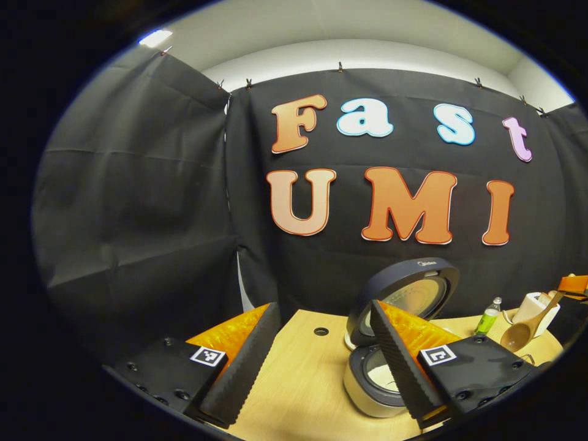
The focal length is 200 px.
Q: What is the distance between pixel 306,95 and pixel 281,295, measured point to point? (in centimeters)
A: 122.7 cm
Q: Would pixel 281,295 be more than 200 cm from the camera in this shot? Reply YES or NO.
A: NO
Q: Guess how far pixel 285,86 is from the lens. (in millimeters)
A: 830 mm
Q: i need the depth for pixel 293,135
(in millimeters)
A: 834 mm
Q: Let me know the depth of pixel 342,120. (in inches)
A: 28.6 in
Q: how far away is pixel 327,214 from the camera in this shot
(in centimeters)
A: 80.1 cm
